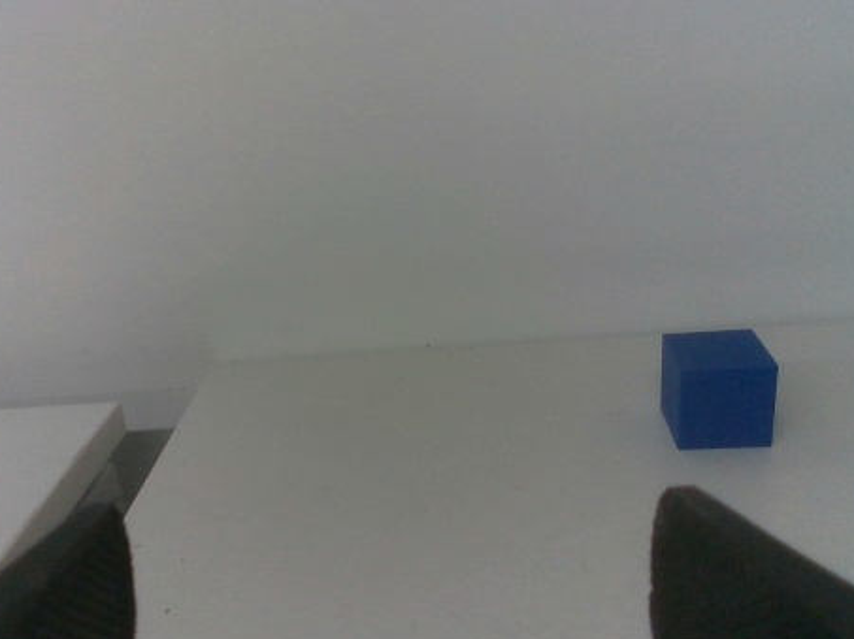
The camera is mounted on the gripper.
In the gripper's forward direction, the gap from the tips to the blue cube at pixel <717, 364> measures 327 millimeters.
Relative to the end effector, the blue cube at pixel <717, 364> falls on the right.
